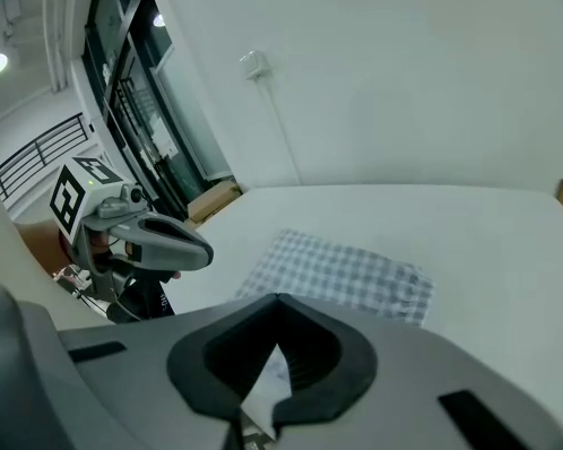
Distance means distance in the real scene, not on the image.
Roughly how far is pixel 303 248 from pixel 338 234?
9.5cm

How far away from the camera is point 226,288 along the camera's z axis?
1.162ft

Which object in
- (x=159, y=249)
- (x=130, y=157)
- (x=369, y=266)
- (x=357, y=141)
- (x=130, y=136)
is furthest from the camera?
(x=130, y=157)

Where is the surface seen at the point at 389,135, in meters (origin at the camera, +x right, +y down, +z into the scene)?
(0.333, -0.271, 0.433)

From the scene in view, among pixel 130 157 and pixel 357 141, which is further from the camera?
pixel 130 157

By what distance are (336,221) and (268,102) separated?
0.515 metres

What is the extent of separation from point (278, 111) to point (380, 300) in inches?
26.05

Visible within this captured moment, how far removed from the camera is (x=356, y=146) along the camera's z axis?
509mm

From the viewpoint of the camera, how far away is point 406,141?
417 millimetres

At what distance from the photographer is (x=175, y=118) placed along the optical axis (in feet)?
4.258

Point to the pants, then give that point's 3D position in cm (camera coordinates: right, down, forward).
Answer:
(340, 273), at (9.6, 7.9, 26.8)

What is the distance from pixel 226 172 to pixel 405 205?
4.741 feet

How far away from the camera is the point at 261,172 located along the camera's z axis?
808 mm

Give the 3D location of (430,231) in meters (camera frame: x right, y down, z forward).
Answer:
(0.292, 0.017, 0.275)

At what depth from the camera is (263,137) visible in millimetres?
676

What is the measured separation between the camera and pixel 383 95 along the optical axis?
1.213 ft

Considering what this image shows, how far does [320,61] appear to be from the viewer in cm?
38.5

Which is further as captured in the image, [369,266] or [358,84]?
[358,84]
